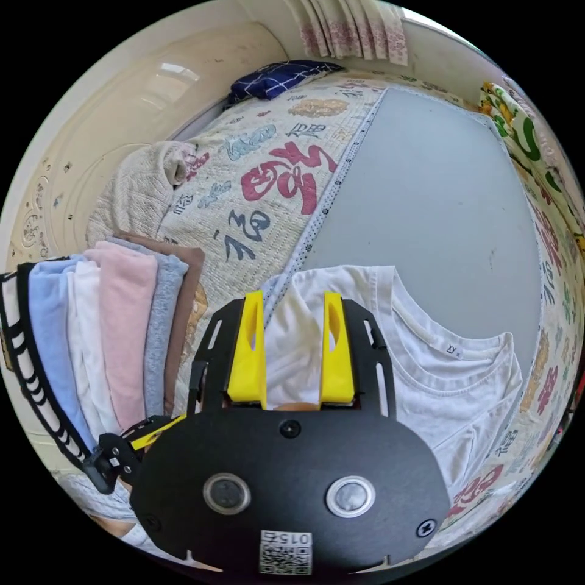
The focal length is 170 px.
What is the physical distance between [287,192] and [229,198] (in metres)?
0.139

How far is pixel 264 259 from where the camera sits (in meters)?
0.296

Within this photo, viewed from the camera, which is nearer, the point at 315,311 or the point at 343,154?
the point at 315,311

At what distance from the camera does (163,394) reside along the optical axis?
0.867ft

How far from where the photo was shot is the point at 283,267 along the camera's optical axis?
280 millimetres

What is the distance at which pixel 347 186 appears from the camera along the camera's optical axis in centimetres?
25.9

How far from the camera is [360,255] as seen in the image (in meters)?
0.231

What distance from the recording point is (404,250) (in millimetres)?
215

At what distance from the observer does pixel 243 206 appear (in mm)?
322

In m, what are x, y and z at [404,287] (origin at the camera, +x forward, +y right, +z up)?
(0.207, 0.154, 0.013)

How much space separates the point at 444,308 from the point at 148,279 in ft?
1.480

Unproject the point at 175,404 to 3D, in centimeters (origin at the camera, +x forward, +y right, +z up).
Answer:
(28.9, -26.9, -24.5)

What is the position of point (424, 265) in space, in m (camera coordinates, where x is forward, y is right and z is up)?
(0.204, 0.190, 0.045)

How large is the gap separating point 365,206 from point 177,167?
562mm

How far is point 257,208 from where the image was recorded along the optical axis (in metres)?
0.313

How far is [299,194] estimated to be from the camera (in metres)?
0.295

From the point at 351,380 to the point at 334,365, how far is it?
1.0 centimetres

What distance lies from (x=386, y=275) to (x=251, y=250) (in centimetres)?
23.0

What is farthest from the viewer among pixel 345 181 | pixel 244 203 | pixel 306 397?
pixel 244 203

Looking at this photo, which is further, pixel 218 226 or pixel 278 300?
pixel 218 226

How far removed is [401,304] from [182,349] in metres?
0.411

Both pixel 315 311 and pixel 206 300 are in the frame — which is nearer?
pixel 315 311

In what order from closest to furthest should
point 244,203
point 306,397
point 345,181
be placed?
point 306,397 < point 345,181 < point 244,203
